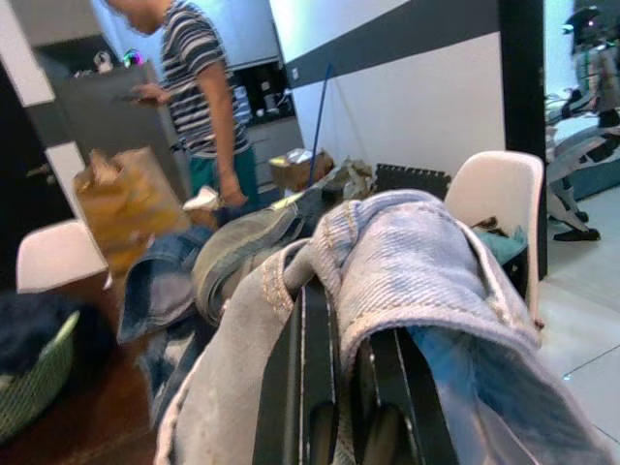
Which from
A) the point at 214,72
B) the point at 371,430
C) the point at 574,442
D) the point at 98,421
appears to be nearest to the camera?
the point at 371,430

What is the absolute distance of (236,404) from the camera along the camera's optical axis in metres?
0.12

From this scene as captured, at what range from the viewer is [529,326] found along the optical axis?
0.10m

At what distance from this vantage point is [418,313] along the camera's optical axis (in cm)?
7.6

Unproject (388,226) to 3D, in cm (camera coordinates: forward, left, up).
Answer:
(10.6, -2.0, 0.1)

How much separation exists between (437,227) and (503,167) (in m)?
0.91

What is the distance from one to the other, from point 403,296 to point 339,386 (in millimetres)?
21

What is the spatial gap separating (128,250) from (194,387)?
2.523 ft

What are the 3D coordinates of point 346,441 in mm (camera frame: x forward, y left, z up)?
(79, -6, -42)

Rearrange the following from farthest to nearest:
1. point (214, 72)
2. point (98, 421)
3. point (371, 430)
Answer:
point (214, 72) > point (98, 421) > point (371, 430)

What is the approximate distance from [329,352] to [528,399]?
66 mm

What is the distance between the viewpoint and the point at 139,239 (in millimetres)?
814

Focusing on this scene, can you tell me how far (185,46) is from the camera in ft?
4.48

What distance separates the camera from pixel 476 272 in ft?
0.35

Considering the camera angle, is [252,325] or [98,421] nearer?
[252,325]

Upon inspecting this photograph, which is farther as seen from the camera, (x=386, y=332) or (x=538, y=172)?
(x=538, y=172)

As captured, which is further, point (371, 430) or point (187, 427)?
point (187, 427)

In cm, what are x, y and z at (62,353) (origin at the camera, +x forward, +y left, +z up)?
(55.9, 35.3, -17.2)

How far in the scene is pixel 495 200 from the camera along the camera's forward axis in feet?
3.03

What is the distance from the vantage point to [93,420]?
0.51 metres

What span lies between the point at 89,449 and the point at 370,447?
0.54m

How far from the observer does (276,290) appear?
0.12 meters

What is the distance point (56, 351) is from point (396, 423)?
0.61 meters
